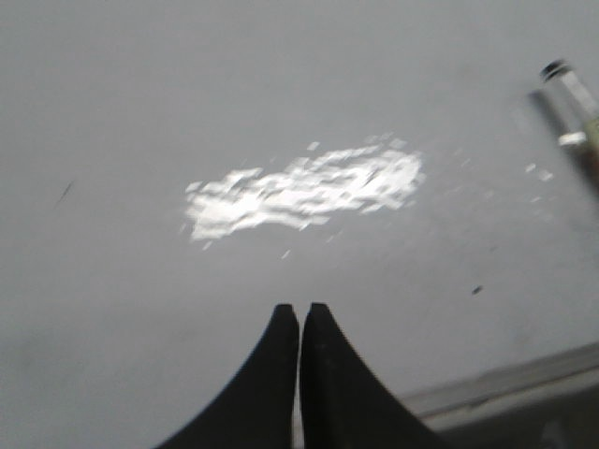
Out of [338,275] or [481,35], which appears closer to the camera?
[338,275]

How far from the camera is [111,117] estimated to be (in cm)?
24.4

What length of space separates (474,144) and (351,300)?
0.409ft

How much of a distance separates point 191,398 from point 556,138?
0.256 m

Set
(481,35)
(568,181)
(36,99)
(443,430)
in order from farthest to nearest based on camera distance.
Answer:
(481,35) → (568,181) → (36,99) → (443,430)

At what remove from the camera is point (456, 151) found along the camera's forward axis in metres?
0.274

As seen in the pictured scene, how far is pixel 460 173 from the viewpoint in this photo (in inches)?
10.55

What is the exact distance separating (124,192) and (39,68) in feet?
0.280

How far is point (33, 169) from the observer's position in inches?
8.92

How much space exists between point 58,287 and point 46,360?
0.031 m

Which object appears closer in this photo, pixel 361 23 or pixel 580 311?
pixel 580 311

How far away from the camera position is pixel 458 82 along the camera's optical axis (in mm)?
294

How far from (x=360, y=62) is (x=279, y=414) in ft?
0.836

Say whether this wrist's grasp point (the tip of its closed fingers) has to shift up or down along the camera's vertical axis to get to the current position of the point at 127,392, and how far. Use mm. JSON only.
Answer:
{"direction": "down", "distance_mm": 46}

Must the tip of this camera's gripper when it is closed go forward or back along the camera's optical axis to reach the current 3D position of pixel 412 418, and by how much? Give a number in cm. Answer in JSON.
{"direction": "back", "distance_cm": 4.7}

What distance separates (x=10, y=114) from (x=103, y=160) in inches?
2.03

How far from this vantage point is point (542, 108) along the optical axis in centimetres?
29.6

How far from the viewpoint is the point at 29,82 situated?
0.243 metres

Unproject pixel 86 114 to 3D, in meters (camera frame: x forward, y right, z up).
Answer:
(0.242, -0.111, 0.048)

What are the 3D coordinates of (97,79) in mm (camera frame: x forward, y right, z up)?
(250, -109, 68)

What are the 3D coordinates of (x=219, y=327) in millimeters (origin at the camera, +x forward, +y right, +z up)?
(215, -37, -57)

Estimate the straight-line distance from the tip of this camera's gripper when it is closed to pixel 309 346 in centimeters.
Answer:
2.5

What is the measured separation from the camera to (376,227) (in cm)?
24.7

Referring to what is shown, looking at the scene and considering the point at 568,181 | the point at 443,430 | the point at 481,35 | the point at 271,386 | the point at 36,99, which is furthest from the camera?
the point at 481,35

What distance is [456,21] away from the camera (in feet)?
1.038

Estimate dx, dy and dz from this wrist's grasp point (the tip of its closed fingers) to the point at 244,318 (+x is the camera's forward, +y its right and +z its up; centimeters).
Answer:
(10.2, -2.6, -2.0)
